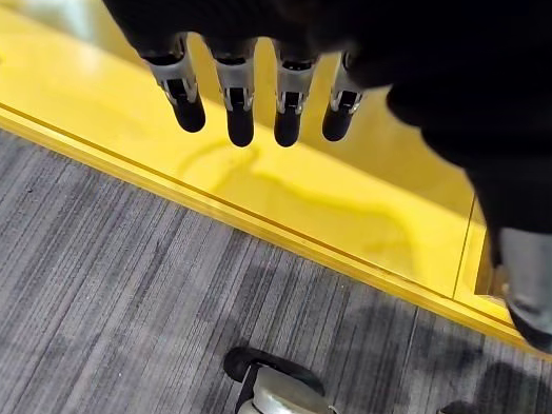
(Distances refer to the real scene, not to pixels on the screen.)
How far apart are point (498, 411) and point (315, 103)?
0.68 m

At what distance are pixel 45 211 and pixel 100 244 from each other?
11.2 cm

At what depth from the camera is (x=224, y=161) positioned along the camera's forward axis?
44.2 centimetres

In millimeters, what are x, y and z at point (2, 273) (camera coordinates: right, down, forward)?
(-458, 111, 531)

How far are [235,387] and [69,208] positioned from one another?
434 mm

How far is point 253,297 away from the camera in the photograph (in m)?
0.60

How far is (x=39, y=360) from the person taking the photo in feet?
1.67

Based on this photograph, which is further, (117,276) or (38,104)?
(117,276)

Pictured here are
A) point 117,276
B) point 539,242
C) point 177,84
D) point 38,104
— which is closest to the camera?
point 539,242

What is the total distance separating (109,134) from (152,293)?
28.8cm

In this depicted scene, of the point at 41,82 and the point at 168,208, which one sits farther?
the point at 168,208

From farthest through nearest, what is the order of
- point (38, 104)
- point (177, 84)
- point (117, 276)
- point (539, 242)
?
point (117, 276), point (38, 104), point (177, 84), point (539, 242)

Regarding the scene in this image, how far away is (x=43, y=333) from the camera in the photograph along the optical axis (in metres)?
0.52

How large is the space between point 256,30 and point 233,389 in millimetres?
606

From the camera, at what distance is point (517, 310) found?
0.276 ft

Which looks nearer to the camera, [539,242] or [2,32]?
[539,242]

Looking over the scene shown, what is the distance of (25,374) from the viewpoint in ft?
1.64

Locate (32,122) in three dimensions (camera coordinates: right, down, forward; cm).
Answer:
(-30.5, -10.5, 40.6)

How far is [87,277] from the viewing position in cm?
55.5

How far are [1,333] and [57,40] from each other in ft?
1.50

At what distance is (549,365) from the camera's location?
0.67m

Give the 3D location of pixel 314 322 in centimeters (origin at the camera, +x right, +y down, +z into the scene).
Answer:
(7.1, 21.8, 61.1)

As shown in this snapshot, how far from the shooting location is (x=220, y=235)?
0.62m
